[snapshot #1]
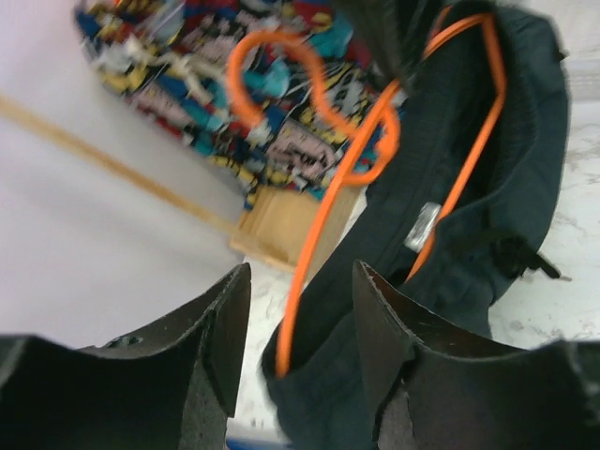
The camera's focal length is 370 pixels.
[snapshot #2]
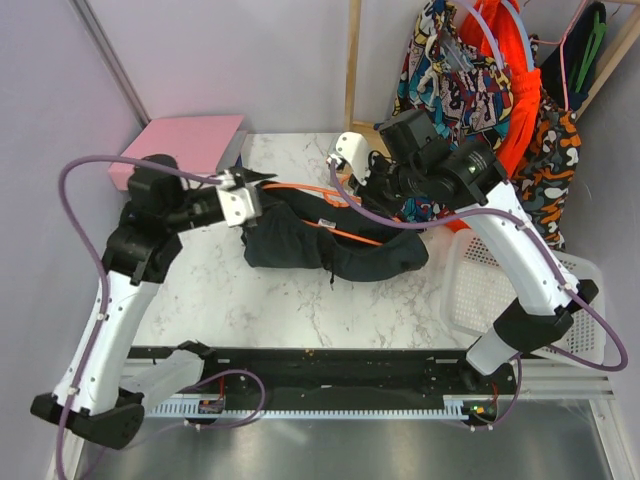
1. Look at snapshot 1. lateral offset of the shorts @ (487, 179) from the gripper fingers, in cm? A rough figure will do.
Roughly 14 cm right for the shorts @ (487, 179).
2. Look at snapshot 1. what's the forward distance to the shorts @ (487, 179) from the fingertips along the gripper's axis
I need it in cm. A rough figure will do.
13 cm.
